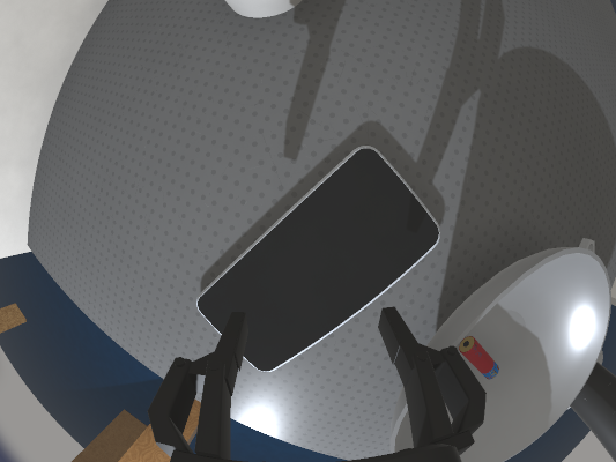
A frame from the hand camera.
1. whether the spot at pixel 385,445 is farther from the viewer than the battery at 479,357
yes
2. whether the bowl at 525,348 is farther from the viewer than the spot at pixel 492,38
yes
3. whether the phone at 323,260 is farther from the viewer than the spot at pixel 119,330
no
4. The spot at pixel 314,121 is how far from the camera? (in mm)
148
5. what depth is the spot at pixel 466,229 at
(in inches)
5.8
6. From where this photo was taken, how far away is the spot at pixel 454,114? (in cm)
13.9
